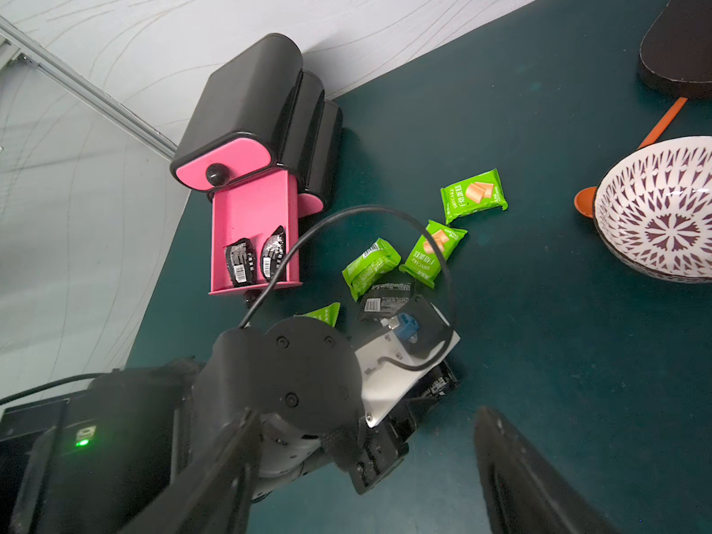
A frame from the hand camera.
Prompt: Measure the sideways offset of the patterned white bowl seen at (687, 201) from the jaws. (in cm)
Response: right 28.0 cm

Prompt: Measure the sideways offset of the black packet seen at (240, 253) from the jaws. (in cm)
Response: left 19.0 cm

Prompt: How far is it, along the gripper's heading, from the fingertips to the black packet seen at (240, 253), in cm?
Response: around 36.1 cm

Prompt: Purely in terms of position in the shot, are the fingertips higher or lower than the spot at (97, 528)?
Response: higher

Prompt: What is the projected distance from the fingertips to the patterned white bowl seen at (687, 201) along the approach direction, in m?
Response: around 0.192 m

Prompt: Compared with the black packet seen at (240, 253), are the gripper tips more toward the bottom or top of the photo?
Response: bottom

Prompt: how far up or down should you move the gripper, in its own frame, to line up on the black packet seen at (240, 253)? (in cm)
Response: down 11.3 cm

